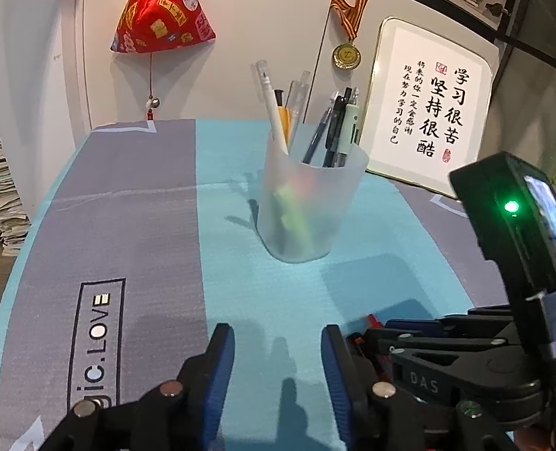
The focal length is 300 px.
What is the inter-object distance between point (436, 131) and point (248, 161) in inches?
10.54

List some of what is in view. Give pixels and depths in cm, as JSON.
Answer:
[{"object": "medal", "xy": [346, 56], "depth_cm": 57.8}, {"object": "frosted pen cup", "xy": [308, 204], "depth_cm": 20.8}, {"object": "framed calligraphy board", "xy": [430, 107], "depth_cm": 35.8}, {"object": "red ornament", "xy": [164, 15], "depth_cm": 36.3}]

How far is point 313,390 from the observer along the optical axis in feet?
0.553

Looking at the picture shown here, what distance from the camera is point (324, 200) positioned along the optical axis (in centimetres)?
20.9

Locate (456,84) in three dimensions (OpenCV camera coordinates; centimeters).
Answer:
(25.8, -21.6, 34.4)

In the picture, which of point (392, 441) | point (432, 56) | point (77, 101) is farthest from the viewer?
point (77, 101)

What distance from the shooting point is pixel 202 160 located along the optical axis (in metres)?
0.348

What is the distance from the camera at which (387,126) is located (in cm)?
37.2

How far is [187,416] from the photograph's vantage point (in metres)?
0.064

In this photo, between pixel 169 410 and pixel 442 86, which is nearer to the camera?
pixel 169 410

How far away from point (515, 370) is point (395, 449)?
0.202ft

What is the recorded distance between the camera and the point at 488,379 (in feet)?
0.237

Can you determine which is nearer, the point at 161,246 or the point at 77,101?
the point at 161,246

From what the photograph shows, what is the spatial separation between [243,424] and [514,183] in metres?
0.181

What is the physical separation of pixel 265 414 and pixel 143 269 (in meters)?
0.143

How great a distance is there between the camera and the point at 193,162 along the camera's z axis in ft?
1.124

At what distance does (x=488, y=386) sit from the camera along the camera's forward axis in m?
0.068

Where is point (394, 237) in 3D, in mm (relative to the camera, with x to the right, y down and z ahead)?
(123, 10, 299)
